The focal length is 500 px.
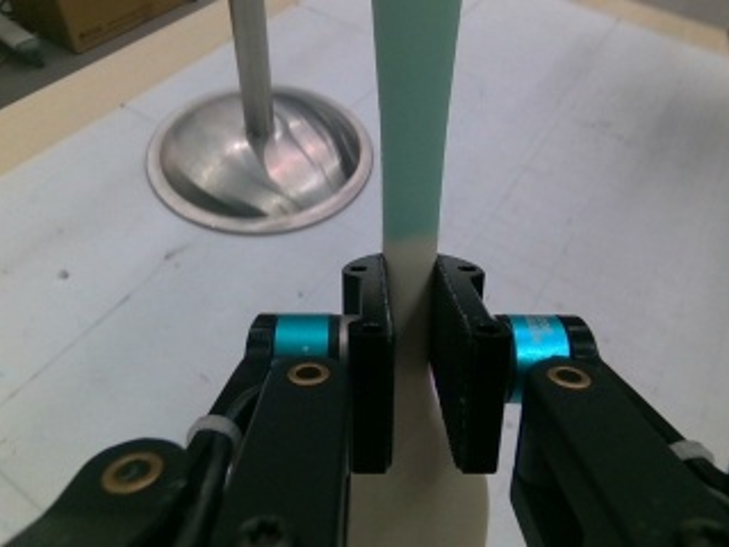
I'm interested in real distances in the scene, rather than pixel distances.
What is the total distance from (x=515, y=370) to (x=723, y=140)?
1.388 feet

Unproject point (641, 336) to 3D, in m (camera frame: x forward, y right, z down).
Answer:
(0.271, 0.152, 0.034)

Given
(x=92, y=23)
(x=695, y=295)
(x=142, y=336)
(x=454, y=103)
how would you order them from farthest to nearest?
(x=92, y=23) > (x=454, y=103) > (x=695, y=295) > (x=142, y=336)

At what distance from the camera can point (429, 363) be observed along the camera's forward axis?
0.325ft

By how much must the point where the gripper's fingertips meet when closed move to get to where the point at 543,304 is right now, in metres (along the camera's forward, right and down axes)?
(0.166, 0.092, 0.010)

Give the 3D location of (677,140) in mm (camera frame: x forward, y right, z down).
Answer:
(383, 243, -103)

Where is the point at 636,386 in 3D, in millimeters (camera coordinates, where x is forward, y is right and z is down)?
(253, 139, 58)

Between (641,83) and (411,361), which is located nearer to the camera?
(411,361)

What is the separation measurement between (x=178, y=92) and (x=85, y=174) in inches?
4.02

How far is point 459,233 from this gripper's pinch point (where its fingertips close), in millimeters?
201

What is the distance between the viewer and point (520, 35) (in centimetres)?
46.3

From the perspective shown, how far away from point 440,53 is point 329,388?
55mm

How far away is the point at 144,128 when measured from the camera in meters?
0.342

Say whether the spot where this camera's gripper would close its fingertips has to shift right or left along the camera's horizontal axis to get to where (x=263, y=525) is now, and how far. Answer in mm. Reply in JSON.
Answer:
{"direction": "left", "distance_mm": 18}

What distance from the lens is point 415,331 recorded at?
0.322 ft

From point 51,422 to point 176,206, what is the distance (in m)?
0.135

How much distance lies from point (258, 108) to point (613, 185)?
24.5 centimetres

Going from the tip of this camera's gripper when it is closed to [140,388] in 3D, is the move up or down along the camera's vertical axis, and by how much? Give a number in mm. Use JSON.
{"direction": "down", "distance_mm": 47}

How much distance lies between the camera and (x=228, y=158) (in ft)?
1.049

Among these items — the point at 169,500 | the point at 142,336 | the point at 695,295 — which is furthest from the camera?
the point at 695,295

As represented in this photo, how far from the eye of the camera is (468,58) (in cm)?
43.0

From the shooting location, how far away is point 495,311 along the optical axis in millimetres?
273

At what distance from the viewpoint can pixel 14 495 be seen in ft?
0.653

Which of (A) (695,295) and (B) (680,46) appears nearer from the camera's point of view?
(A) (695,295)

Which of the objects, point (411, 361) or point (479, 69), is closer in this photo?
point (411, 361)

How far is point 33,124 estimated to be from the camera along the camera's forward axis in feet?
1.159

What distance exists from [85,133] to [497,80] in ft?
1.045
